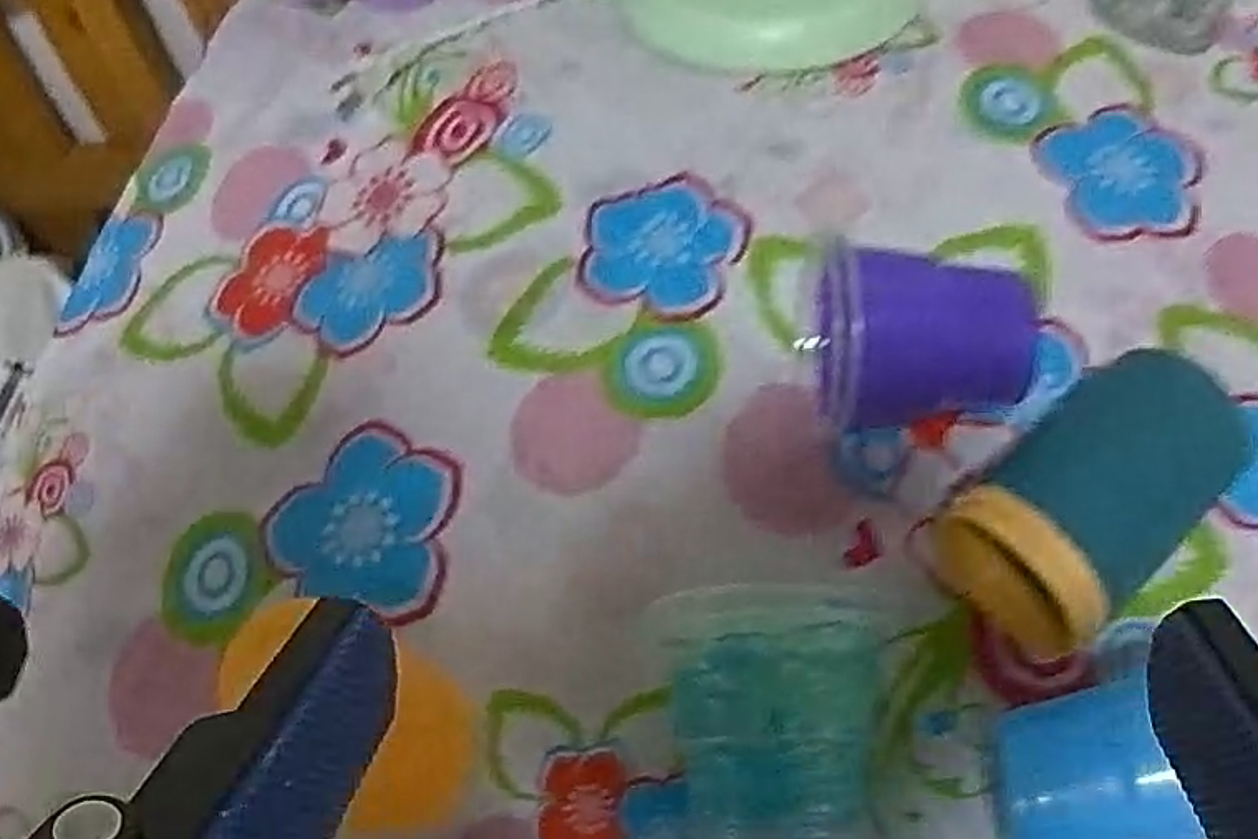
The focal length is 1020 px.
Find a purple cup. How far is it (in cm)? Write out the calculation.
Pixel: (910, 339)
Edge pixels: (919, 418), (928, 257)
Size in the image = √((928 - 919)² + (418 - 257)²) = 161 px
Real size ≈ 5.7 cm
Depth = focal length × real size / size in the image = 1020 × 5.7 / 161 = 36.1 cm
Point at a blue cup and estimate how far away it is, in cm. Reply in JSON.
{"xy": [1086, 788], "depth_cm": 26.3}
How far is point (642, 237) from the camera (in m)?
0.457
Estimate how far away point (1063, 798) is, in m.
0.265
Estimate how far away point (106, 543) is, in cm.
37.2
